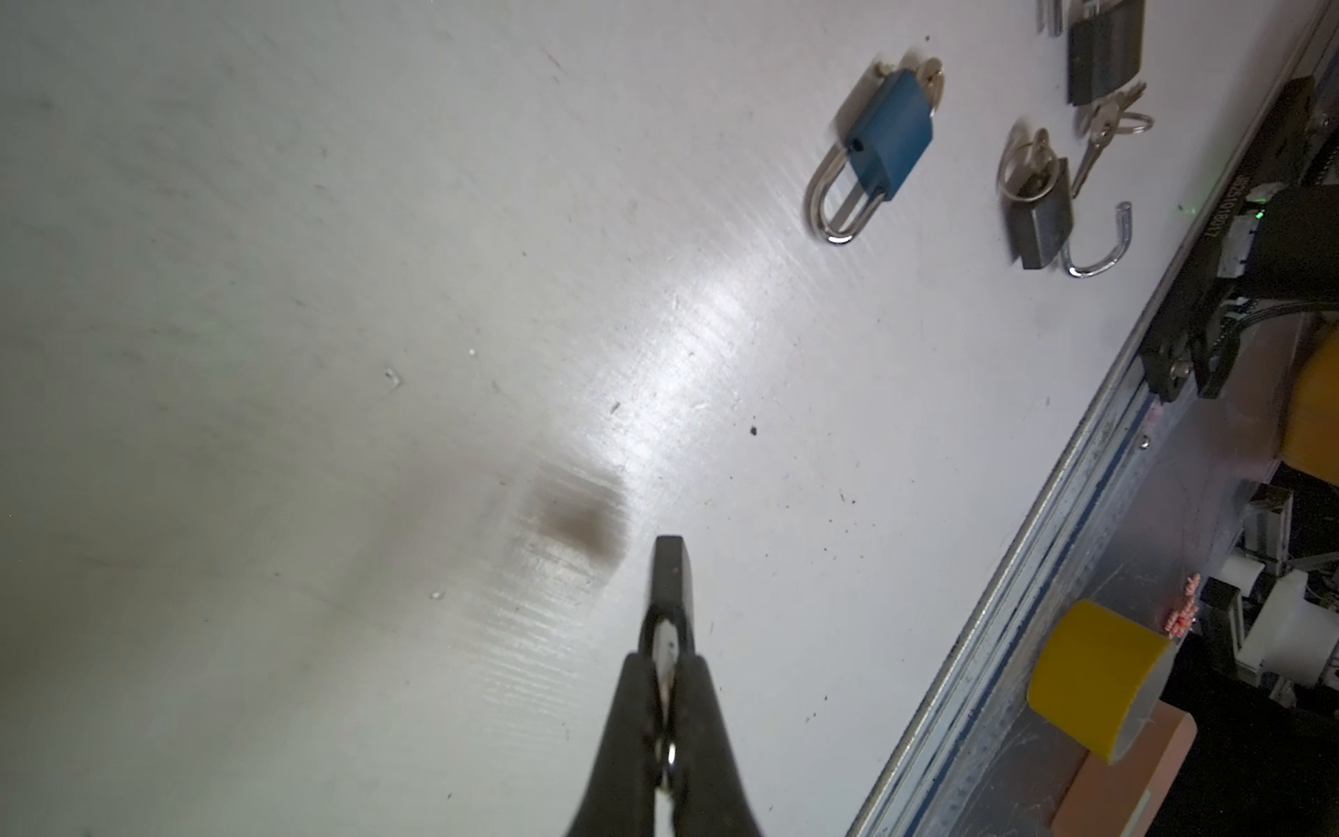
Looking at the blue padlock at (890,134) and the dark padlock at (1039,216), the one further back is the dark padlock.
For the dark padlock at (1039,216), the width is 2.6cm.
The real-world length of the blue padlock at (890,134) comes to approximately 6.5cm.
